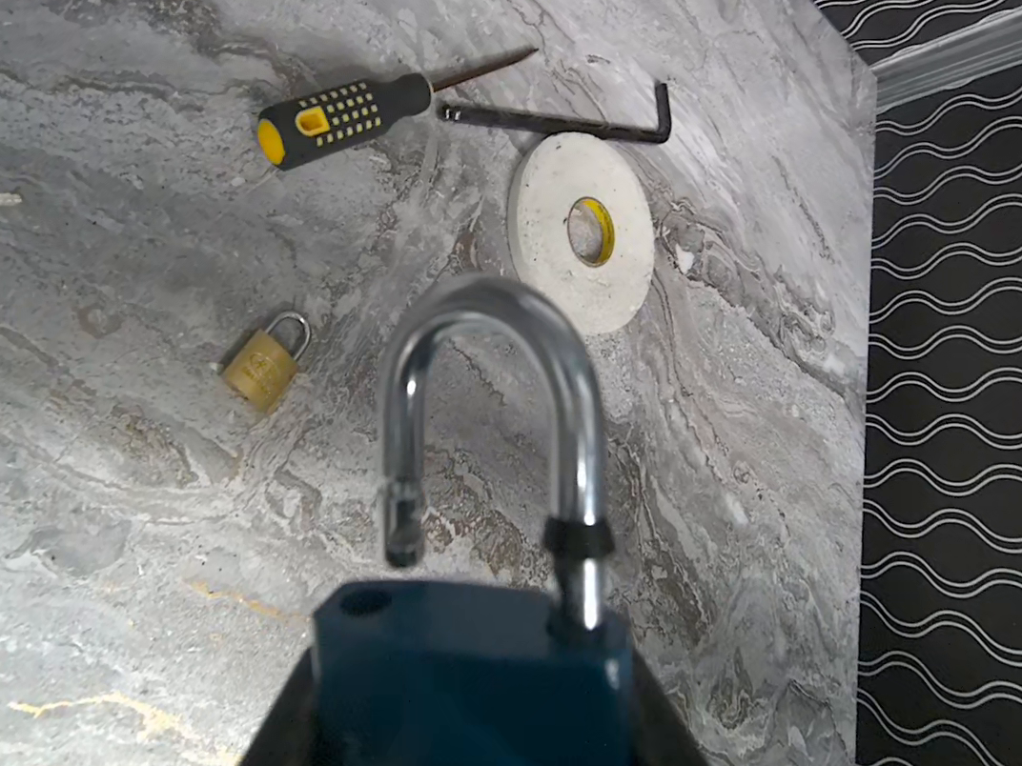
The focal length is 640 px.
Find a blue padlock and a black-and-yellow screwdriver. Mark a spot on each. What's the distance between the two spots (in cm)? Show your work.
Blue padlock: at (471, 682), depth: about 7.0 cm
Black-and-yellow screwdriver: at (313, 127), depth: about 27.5 cm
Difference in the image plane: about 13.3 cm
Depth difference = 27.5 - 7.0 = 20.5 cm
Straight-line distance = sqrt(difference in the image plane^2 + depth difference^2) = sqrt(13.3^2 + 20.5^2) = 24.4 cm
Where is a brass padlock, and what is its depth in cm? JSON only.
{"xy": [261, 369], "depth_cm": 27.0}
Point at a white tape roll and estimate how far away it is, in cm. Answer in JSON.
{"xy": [580, 191], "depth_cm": 39.5}
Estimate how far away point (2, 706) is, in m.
0.219
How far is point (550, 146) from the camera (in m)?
0.383
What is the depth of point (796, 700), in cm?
50.0
